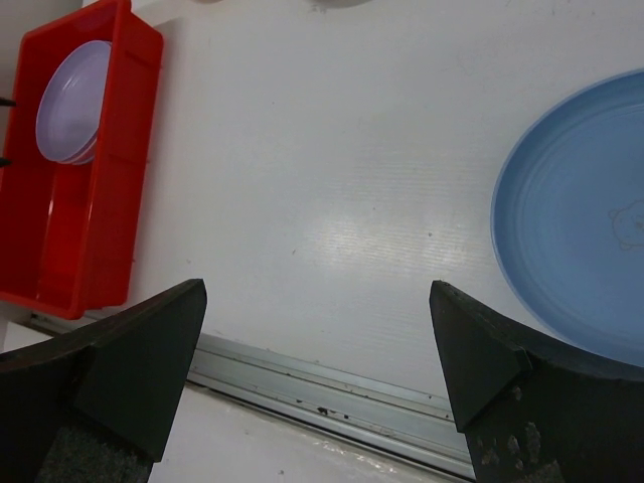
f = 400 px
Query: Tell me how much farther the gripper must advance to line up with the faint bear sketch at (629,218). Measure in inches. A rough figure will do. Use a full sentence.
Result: The forward offset of the faint bear sketch at (629,218) from the gripper's fingertips along the gripper's pointing direction is 4 inches.
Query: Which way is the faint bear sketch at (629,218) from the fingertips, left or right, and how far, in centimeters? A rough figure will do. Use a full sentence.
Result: The lateral offset of the faint bear sketch at (629,218) from the gripper fingertips is 21 centimeters to the right.
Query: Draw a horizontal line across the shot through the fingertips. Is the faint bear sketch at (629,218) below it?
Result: No.
